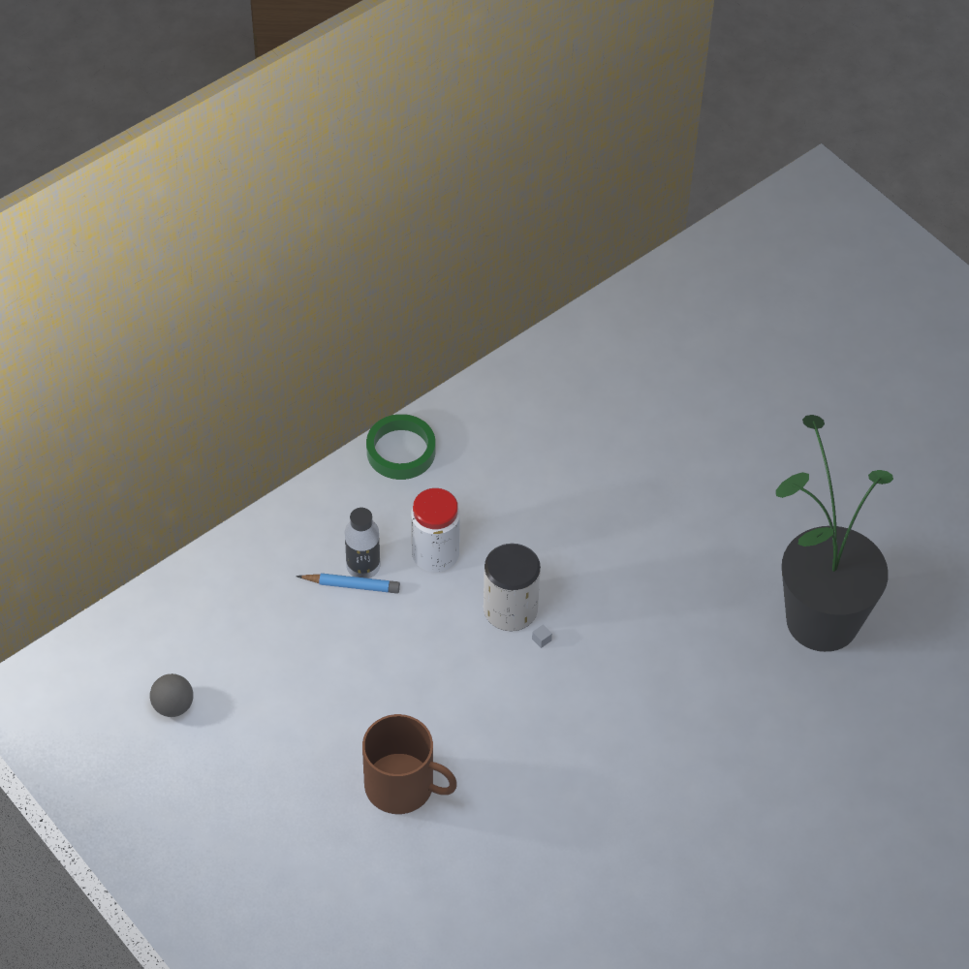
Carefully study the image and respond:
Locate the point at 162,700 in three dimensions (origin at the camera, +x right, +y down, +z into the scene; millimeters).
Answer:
(-418, 279, 3135)

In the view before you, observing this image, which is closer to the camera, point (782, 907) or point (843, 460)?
point (782, 907)

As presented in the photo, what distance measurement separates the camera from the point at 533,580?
125.21 inches

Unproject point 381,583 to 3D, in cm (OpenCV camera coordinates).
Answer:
(-14.0, 13.5, 328.2)

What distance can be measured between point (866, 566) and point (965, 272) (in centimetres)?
66.6

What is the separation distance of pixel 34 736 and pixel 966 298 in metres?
1.51

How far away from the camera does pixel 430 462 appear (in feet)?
11.19

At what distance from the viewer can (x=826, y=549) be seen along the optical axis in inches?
125.72

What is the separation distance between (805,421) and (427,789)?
2.244 ft

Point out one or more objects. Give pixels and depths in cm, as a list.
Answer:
- bottle [362,545]: 323.8 cm
- marker [353,582]: 328.4 cm

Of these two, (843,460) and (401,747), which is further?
(843,460)

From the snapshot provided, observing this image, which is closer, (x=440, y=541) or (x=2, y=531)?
(x=440, y=541)

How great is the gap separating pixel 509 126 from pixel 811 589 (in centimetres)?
95.1

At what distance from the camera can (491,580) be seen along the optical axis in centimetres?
318.0

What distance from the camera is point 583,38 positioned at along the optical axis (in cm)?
366.5

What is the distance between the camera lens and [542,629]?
10.634ft

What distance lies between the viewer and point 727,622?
327.4cm

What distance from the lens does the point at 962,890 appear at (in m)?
3.05
